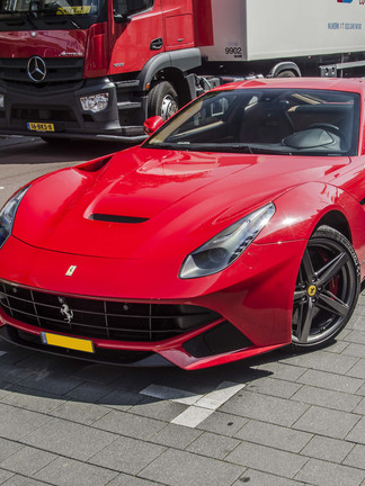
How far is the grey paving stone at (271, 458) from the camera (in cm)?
313.9
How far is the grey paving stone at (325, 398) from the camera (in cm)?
367.8
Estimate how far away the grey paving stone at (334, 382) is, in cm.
386.5
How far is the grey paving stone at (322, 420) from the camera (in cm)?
344.4
